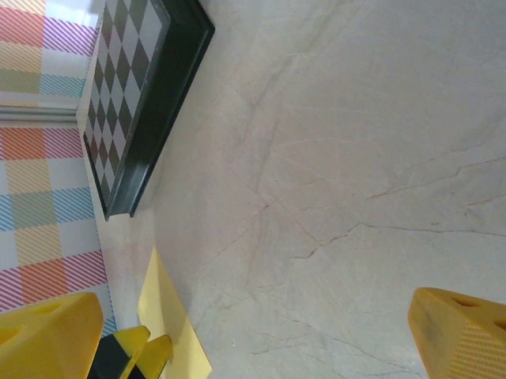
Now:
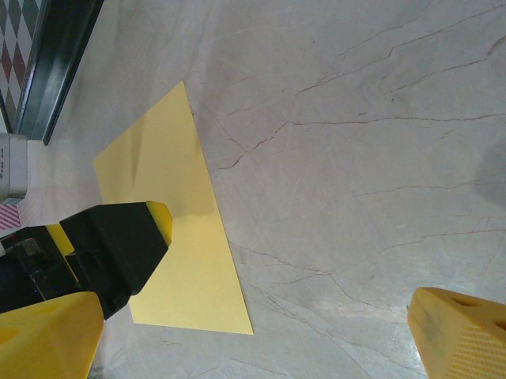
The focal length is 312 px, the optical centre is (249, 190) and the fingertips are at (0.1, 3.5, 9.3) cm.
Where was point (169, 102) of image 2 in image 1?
[243, 192]
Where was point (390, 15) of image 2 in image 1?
[453, 139]
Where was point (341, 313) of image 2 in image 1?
out of view
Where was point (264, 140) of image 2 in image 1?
[338, 236]
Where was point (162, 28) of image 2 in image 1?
[235, 131]
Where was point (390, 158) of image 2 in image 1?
[469, 268]
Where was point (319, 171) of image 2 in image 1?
[397, 272]
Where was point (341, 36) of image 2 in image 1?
[406, 153]
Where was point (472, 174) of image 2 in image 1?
out of view
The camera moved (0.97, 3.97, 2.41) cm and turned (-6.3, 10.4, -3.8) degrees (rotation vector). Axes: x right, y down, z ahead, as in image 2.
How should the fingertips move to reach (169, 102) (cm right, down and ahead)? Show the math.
Match in image 1: (243, 192)
Lens distortion: small
Corrected for the turn = (243, 192) rotated by (6.3, -10.4, 3.8) degrees = (186, 155)
Parallax in y = 155 - 102 = 53 px
Pixels from centre = 155 - 190 = -35 px
Depth = (focal length * move down - pixels from centre * move ahead) / parallax = (312 * 3.97 - (-35) * 2.41) / 53 = (1238.64 - (-84.35)) / 53 = 1322.99 / 53 = 25.0 cm
Right of the camera = (x - centre x) * depth / focal length = (169 - 249) * 25.0 / 312 = -6.4 cm
Down from the camera = (y - centre y) * depth / focal length = (102 - 190) * 25.0 / 312 = -7.1 cm
From the fingertips = (right, down, depth) - fingertips = (-6.4, -7.1, 25.0) - (0.1, 3.5, 9.3) = (-6.5, -10.6, 15.7) cm
Between the fingers? no
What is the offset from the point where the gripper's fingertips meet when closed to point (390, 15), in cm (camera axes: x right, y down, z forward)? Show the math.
Match in image 1: (453, 139)
Lens distortion: small
Corrected for the turn = (453, 139) rotated by (6.3, -10.4, 3.8) degrees = (387, 121)
Parallax in y = 121 - 15 = 106 px
Pixels from centre = 121 - 190 = -69 px
Depth = (focal length * move down - pixels from centre * move ahead) / parallax = (312 * 3.97 - (-69) * 2.41) / 106 = (1238.64 - (-166.29)) / 106 = 1404.93 / 106 = 13.3 cm
Right of the camera: about 6.1 cm
Down from the camera: about -7.6 cm
From the fingertips = (right, down, depth) - fingertips = (6.1, -7.6, 13.3) - (0.1, 3.5, 9.3) = (6.0, -11.1, 4.0) cm
Between the fingers? no
